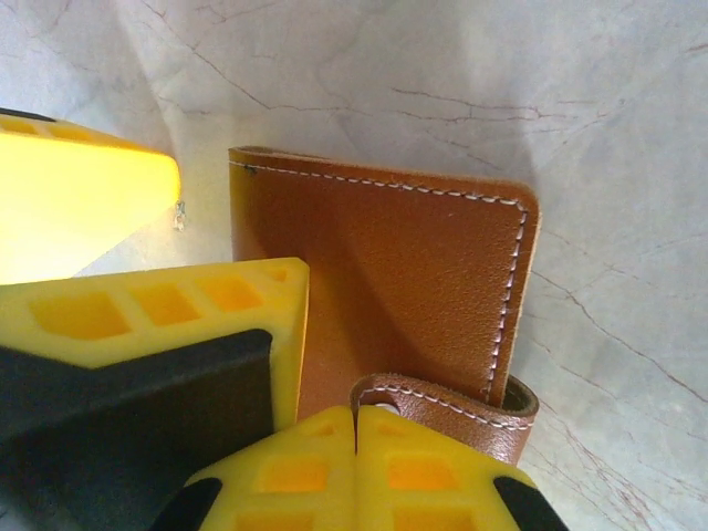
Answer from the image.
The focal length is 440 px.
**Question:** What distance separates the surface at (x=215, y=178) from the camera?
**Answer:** 13.1 centimeters

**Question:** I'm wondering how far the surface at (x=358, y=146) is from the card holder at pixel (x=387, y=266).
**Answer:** 3.2 centimeters

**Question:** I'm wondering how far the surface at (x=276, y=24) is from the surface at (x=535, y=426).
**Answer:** 11.4 centimeters

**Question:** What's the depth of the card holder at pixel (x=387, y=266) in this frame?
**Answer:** 8.9 centimeters

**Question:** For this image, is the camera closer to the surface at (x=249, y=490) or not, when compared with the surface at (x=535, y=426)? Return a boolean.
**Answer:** true

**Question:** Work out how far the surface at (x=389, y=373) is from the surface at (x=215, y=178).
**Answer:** 7.9 centimeters

